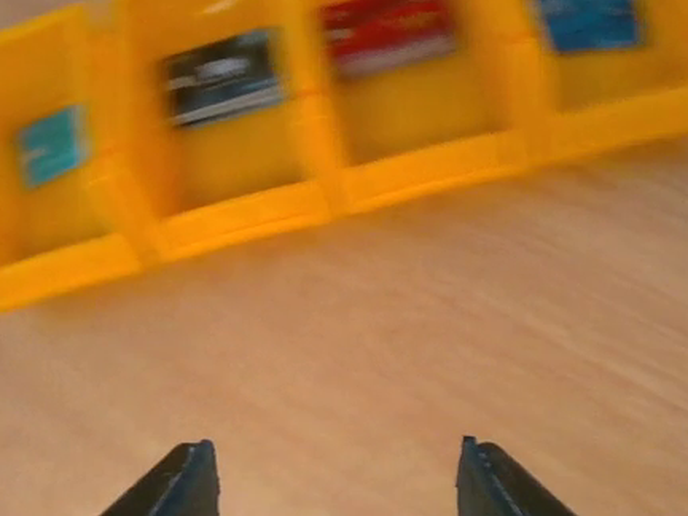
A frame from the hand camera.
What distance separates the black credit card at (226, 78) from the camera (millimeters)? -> About 445 millimeters from the camera.
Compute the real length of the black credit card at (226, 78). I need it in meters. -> It's 0.081 meters long.
